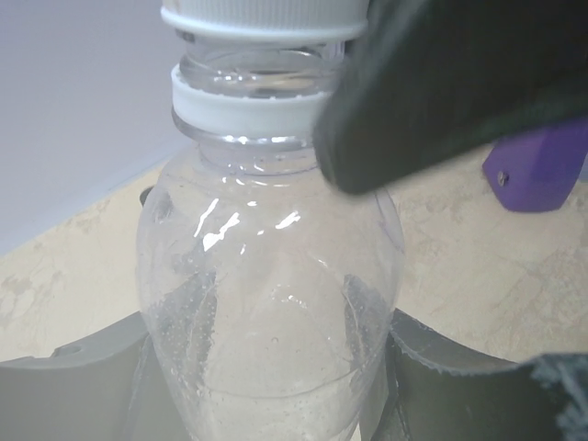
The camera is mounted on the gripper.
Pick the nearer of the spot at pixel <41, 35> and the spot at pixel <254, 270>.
spot at pixel <254, 270>
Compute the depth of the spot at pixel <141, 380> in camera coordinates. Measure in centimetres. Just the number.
7.6
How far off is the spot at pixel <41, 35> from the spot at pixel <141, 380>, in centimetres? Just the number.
59.1
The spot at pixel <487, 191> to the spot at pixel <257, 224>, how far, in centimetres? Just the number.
57.6
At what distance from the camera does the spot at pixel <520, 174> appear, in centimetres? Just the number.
49.5
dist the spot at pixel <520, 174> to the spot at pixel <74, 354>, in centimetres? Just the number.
56.0
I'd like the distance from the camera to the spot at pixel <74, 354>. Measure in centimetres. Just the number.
6.9
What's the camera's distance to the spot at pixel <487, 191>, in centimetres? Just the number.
55.8
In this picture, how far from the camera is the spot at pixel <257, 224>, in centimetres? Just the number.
7.0
